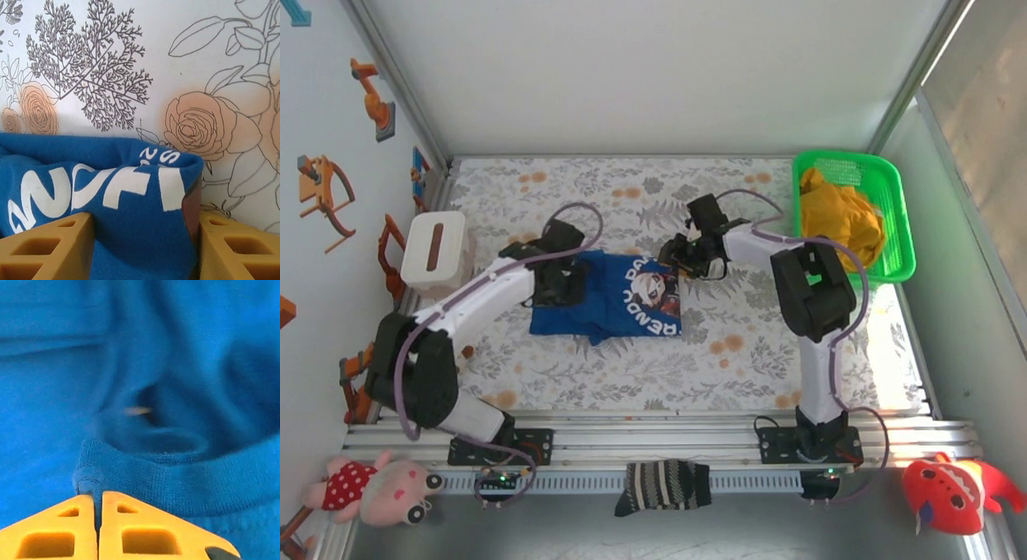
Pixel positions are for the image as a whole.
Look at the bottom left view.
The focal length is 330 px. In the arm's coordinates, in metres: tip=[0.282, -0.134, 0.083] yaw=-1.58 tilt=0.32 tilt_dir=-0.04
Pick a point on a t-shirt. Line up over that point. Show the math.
T-shirt: at (36, 352)
Going straight down, the gripper lands at: (97, 442)
Gap right in the image ≈ -0.027 m
Gap up in the image ≈ 0.044 m
Image right, in the arm's axes = (cos(yaw), sin(yaw)) = (cos(-1.58), sin(-1.58)) = (-0.009, -1.000)
Image up, in the arm's axes = (-sin(yaw), cos(yaw)) = (1.000, -0.009)
Move = gap right · image right + gap up · image up = -0.027 · (-0.009, -1.000) + 0.044 · (1.000, -0.009) = (0.044, 0.027) m
Target = tip + move = (0.282, -0.134) + (0.044, 0.027) = (0.326, -0.107) m
Distance to move = √(0.044² + 0.027²) = 0.052 m
Lined up to begin with (within 0.02 m)? 0.052 ≥ 0.02, so no
